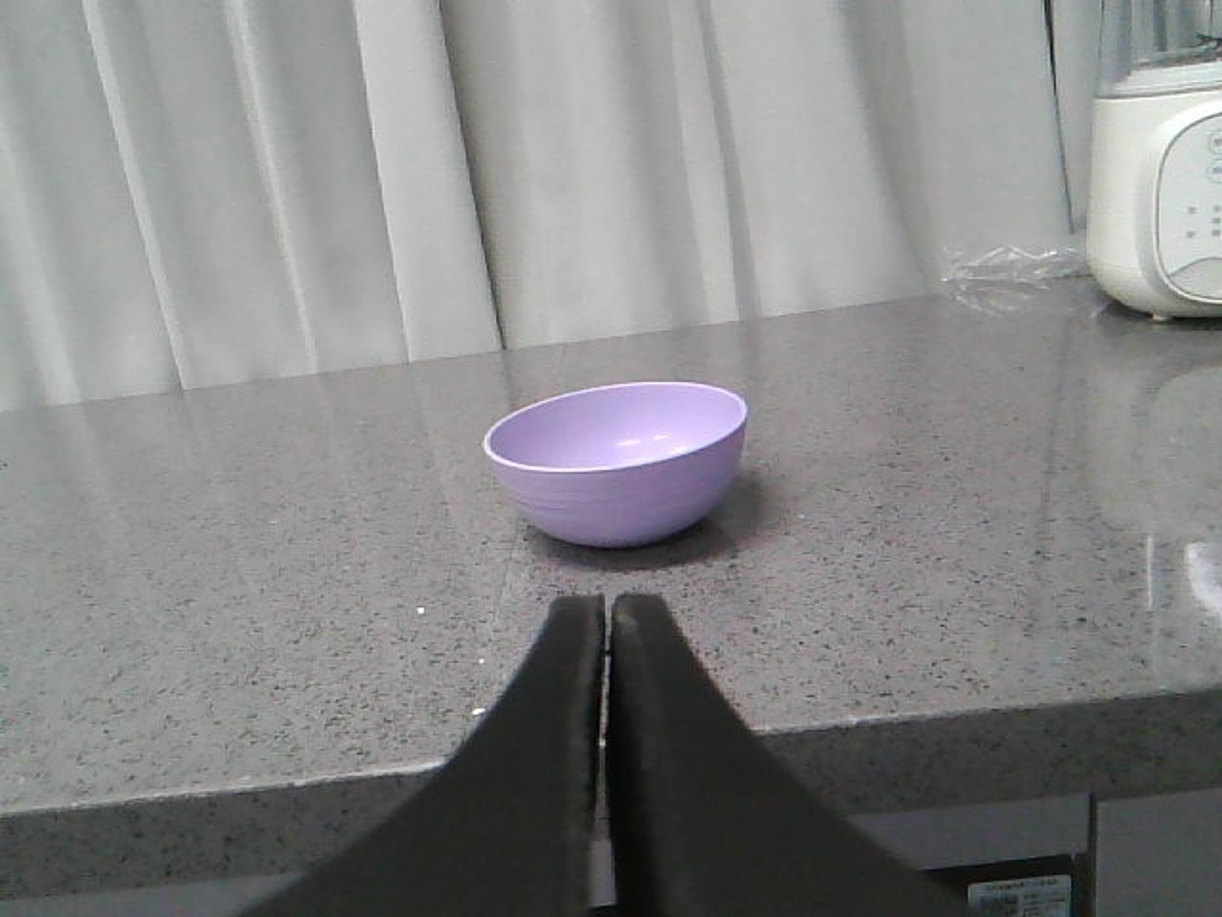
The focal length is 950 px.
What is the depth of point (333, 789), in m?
0.332
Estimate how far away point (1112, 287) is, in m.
0.731
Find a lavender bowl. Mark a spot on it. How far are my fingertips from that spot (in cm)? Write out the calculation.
Where the fingertips would meet: at (611, 666), depth ≈ 12.0 cm
Lavender bowl: at (579, 447), depth ≈ 52.9 cm
Ahead = object depth − fingertip depth = 52.9 − 12.0 = 40.9 cm
Right of the fingertips ≈ -1.7 cm
Down from the fingertips ≈ -1.9 cm
Distance = √(ahead² + right² + down²) = √(40.9² + (-1.7)² + (-1.9)²) = 41.0 cm
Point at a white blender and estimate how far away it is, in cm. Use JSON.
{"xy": [1156, 161], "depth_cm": 65.6}
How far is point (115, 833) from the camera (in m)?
0.339
